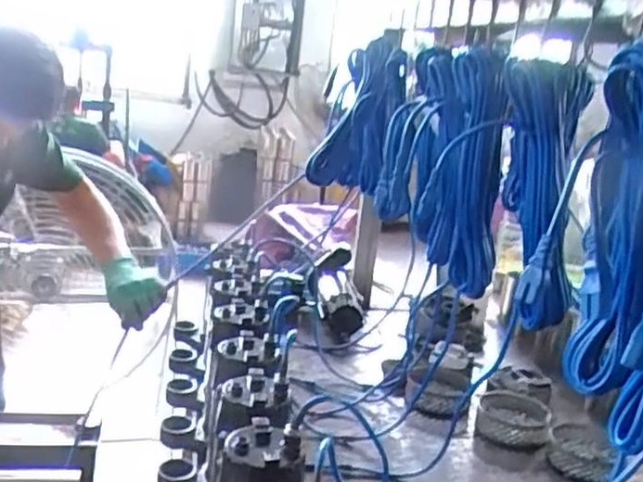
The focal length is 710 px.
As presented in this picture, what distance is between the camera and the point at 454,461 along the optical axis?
1277 millimetres

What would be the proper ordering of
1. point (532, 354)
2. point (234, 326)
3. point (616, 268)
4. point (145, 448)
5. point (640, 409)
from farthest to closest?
1. point (145, 448)
2. point (532, 354)
3. point (234, 326)
4. point (616, 268)
5. point (640, 409)

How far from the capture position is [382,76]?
61.19 inches

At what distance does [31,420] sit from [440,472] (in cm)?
80.9

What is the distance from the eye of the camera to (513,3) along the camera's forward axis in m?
1.088

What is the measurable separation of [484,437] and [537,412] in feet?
0.594

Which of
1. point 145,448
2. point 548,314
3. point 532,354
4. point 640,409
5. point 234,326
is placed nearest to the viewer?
point 640,409

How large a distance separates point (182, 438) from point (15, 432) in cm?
43.2

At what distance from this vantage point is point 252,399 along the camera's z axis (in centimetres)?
87.2

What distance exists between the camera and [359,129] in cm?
160.1

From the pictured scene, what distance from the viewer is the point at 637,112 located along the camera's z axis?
68.5 cm

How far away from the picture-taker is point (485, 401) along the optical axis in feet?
4.705

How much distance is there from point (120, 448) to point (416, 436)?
122.9 centimetres

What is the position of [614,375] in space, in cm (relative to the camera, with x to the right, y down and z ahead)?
(29.8, 13.7, 72.6)

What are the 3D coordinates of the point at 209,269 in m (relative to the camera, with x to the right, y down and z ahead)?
(-0.233, 0.059, 1.479)

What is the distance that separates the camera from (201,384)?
4.467 ft

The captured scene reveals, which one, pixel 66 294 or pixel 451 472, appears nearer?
pixel 451 472

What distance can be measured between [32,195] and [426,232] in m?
1.310

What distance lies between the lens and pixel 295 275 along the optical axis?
1.839 metres

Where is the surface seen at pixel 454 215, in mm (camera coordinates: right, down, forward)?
(213, -41, 1146)

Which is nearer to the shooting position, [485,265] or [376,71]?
[485,265]

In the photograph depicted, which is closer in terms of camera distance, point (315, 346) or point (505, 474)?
point (505, 474)

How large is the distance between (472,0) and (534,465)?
0.824 meters
